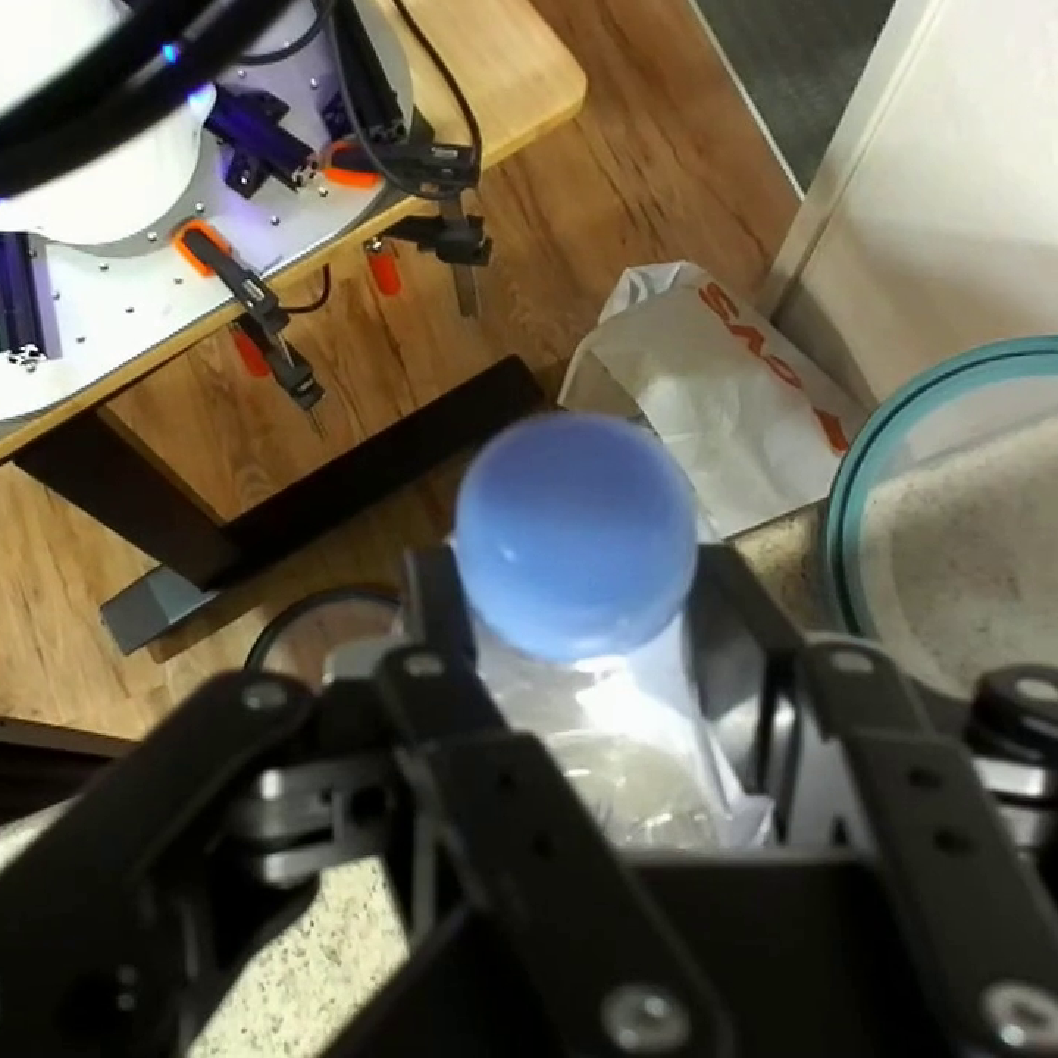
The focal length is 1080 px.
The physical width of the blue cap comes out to 33 mm.
